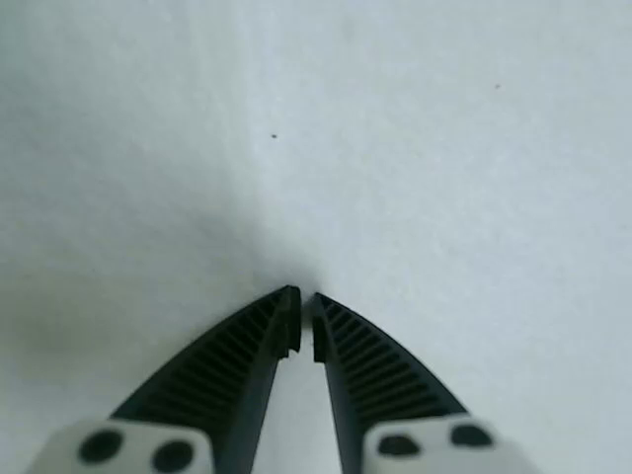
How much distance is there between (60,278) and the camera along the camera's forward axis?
108 millimetres

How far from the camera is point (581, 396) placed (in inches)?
5.25

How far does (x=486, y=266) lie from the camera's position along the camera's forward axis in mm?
116

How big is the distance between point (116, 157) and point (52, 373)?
60mm

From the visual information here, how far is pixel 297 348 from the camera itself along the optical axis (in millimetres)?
114

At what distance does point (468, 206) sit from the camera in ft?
0.365

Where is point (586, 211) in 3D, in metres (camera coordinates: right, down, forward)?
(0.067, -0.007, 0.115)

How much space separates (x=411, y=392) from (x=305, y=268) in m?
0.039

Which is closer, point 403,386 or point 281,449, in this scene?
point 403,386

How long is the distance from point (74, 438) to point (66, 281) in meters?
0.048

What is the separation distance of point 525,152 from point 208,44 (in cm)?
7.8

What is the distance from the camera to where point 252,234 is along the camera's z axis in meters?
0.108

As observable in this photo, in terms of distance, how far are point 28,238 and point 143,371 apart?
43 mm

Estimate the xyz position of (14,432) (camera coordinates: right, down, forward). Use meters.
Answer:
(-0.085, 0.053, 0.120)

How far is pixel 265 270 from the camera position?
111mm

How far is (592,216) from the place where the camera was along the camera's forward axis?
0.379 ft

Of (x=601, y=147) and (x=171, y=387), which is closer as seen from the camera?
(x=171, y=387)

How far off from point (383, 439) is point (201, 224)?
62 millimetres

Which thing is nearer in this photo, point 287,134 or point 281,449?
point 287,134

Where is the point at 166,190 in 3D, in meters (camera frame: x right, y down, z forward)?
(-0.037, -0.011, 0.103)

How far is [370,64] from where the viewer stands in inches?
3.96
